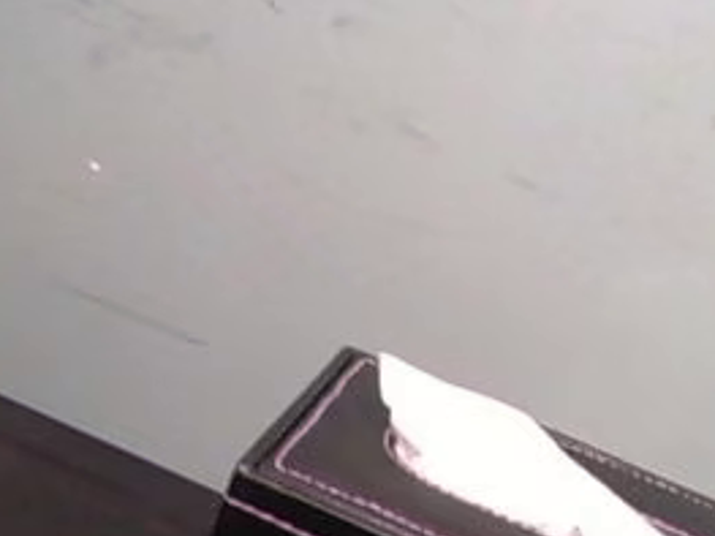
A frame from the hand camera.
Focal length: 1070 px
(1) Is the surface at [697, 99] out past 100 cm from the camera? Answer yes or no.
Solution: no
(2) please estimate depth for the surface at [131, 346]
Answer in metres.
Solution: 0.737 m
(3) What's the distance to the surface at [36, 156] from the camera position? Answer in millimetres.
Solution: 724 mm
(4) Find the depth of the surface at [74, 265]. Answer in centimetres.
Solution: 73.5 cm
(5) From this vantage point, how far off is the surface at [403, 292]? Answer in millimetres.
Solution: 686 mm
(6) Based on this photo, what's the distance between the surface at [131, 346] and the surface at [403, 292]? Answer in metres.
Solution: 0.195 m
